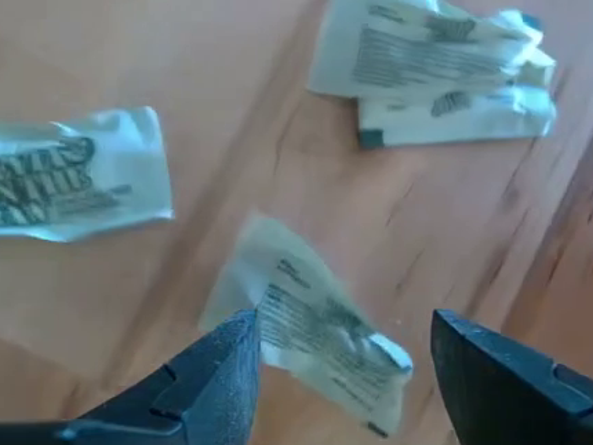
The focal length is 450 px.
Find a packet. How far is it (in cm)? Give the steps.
Pixel: (55, 181)
Edge pixels: (22, 122), (32, 236)
Span in pixels = √((32 - 22)² + (236 - 122)²) = 114 px
Real span ≈ 2.8 cm
Distance = focal length · real span / span in pixels = 450 · 2.8 / 114 = 11.1 cm
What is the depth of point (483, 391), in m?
0.081
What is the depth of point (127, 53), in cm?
11.5
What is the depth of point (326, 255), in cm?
12.4
